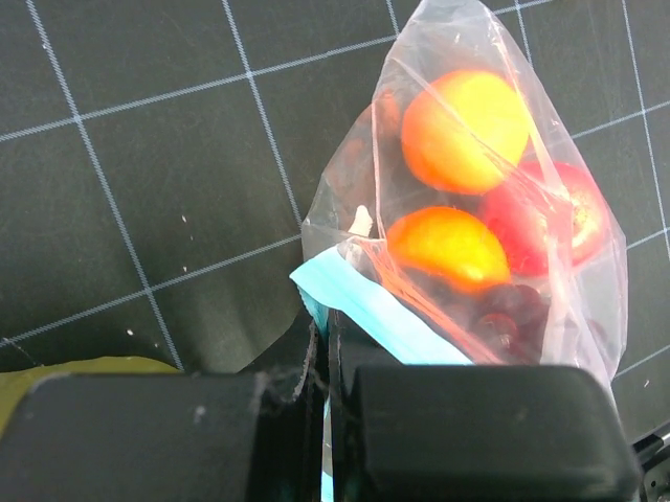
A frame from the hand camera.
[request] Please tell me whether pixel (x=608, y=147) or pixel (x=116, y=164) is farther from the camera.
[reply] pixel (x=608, y=147)
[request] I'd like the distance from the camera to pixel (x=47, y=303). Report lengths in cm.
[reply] 23.8
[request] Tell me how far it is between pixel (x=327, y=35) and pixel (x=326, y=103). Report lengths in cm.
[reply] 4.4
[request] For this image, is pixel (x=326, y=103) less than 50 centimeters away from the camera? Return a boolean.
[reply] True
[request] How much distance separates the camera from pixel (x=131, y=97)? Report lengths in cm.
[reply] 24.1
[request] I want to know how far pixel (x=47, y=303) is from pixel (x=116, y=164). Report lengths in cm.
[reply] 9.1
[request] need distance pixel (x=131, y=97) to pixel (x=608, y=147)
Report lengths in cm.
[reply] 36.6
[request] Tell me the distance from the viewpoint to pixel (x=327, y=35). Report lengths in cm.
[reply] 27.0
